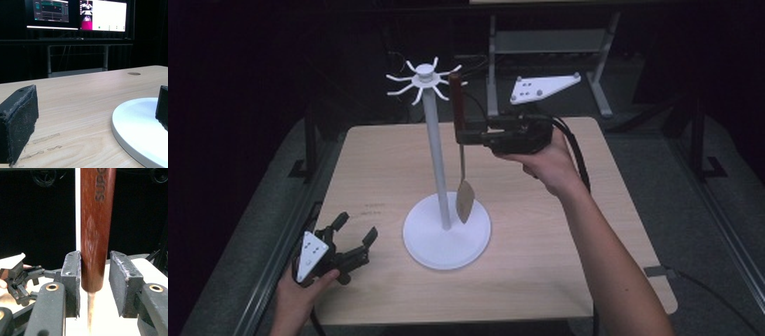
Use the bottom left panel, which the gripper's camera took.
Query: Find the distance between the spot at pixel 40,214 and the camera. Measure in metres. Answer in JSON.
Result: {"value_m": 0.969}
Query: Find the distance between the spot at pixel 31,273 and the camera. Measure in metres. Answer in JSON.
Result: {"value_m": 0.426}
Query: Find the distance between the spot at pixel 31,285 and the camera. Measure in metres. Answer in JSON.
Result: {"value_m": 0.511}
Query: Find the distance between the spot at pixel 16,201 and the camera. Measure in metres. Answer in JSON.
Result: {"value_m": 0.897}
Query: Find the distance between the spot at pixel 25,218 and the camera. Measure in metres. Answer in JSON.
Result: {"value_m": 0.960}
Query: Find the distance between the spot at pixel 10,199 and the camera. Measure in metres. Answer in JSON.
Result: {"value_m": 0.884}
